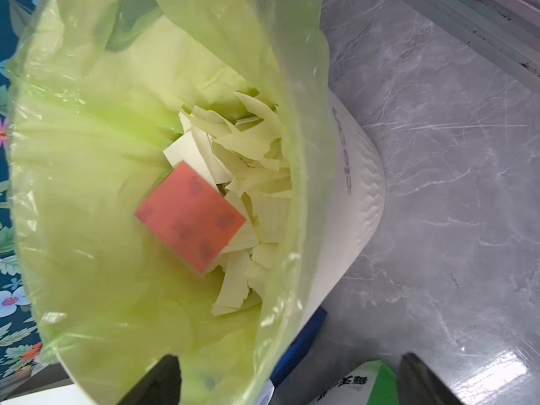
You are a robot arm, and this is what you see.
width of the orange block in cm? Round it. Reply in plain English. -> Just about 9 cm.
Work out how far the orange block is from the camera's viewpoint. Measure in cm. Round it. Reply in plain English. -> Close to 30 cm.
